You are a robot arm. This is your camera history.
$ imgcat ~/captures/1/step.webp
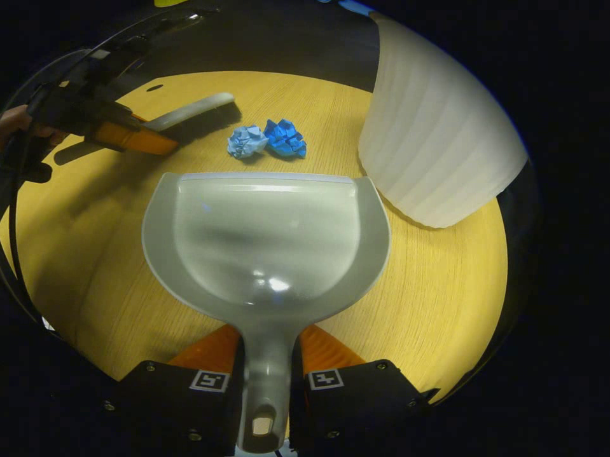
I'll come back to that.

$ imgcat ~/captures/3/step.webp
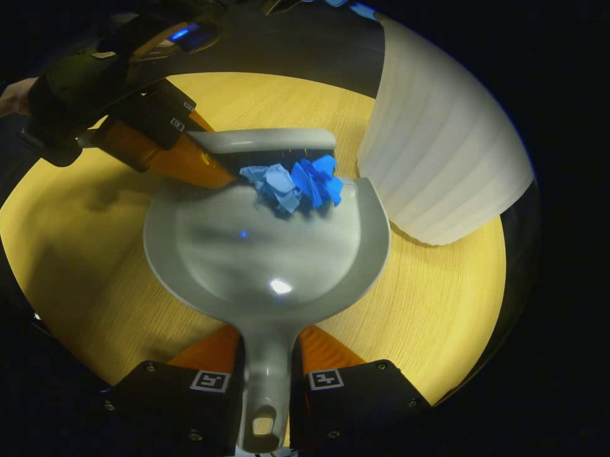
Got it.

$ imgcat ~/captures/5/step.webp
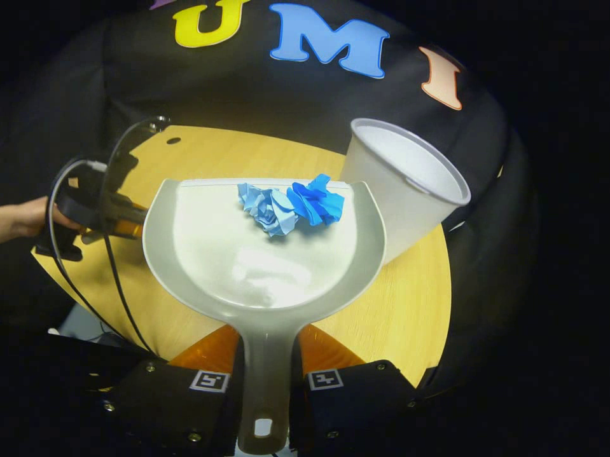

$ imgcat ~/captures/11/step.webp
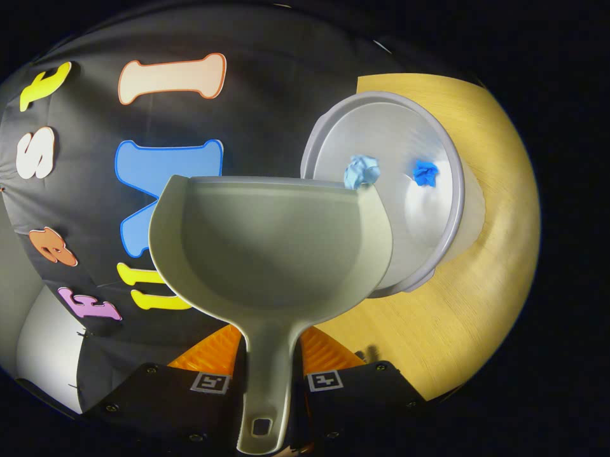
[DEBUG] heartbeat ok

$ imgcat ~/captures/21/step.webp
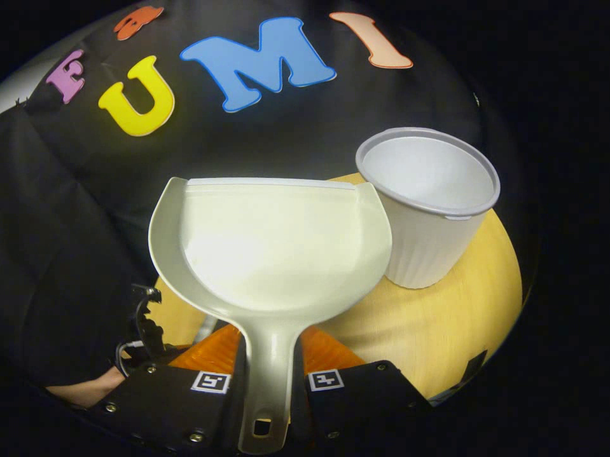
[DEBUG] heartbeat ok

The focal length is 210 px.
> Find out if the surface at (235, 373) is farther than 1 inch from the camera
Yep.
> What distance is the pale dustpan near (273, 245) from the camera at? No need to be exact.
6 inches.
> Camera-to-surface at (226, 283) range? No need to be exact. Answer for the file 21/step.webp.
6 inches.
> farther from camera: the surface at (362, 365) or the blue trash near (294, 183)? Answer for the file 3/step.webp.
The blue trash near (294, 183).
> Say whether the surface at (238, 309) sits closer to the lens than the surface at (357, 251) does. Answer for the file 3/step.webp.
Yep.
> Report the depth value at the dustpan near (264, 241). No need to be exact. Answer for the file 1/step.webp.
7 inches.
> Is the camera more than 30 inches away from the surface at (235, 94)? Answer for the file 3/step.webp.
Nope.
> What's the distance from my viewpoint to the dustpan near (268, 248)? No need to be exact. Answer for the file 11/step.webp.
6 inches.
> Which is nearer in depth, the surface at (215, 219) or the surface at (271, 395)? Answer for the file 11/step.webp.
The surface at (271, 395).
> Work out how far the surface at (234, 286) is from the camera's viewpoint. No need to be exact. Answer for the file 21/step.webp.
6 inches.
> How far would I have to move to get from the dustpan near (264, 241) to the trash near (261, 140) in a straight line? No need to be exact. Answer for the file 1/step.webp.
6 inches.
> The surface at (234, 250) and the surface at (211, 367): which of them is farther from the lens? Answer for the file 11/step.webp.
The surface at (234, 250).
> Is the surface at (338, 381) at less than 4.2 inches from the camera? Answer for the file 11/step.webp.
Yep.
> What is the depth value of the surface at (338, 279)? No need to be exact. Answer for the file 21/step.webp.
6 inches.
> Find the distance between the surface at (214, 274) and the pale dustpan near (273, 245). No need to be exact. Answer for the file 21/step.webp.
2 inches.
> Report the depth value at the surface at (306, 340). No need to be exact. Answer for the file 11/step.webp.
4 inches.
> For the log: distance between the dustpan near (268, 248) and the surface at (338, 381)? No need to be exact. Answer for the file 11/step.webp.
5 inches.
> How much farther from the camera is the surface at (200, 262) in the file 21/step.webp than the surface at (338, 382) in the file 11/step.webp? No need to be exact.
3 inches.
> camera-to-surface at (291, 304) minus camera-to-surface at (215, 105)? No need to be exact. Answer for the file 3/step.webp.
-6 inches.
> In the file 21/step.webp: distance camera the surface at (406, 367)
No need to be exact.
9 inches.
